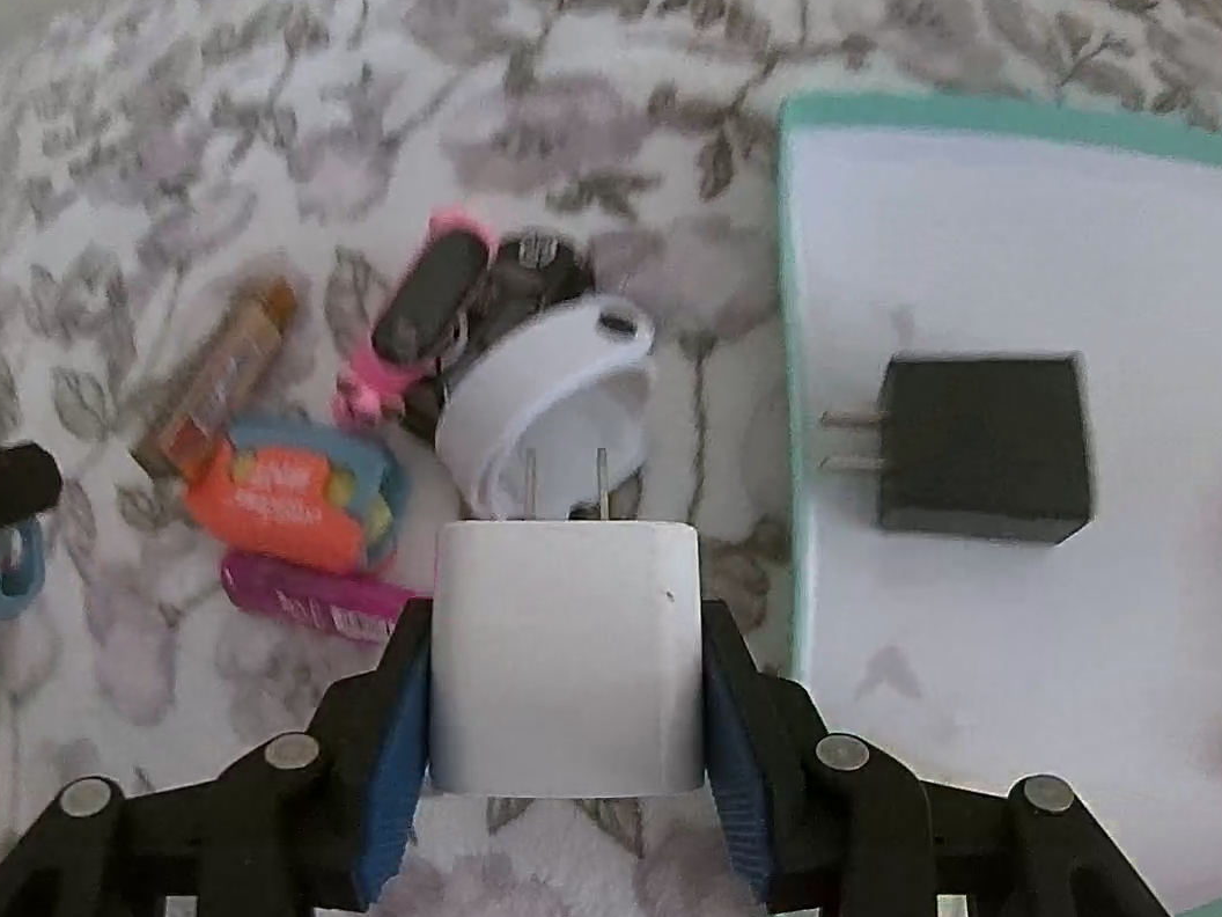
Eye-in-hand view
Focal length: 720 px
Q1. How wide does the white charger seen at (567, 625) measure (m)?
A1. 0.039 m

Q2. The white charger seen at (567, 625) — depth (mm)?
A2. 97 mm

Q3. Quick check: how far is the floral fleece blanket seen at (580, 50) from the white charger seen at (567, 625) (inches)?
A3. 8.9 in

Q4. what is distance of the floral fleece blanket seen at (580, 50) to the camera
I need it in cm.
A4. 24.4 cm

